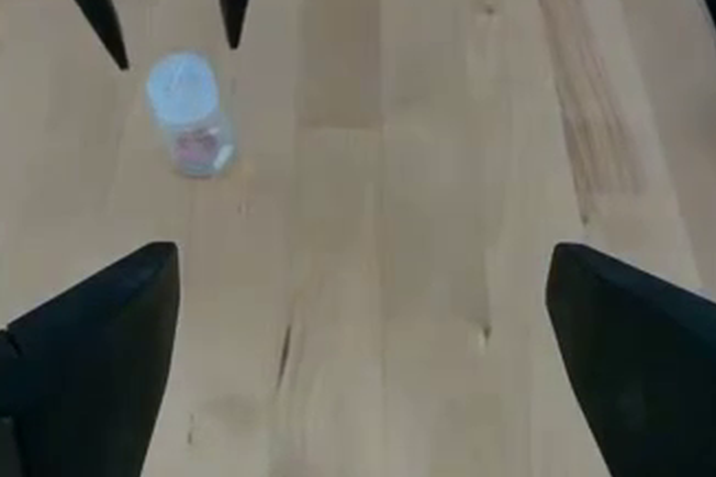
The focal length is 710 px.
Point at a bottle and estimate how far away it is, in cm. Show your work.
Pixel: (185, 100)
Opposite edges: (160, 124), (220, 105)
Apparent span = √((220 − 160)² + (124 − 105)²) = 63 px
Real span ≈ 2.9 cm
Distance from the camera = focal length × real span ÷ apparent span = 710 × 2.9 ÷ 63 = 32.7 cm
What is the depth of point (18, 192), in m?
0.377
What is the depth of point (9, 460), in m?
0.062
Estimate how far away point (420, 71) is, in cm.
40.1
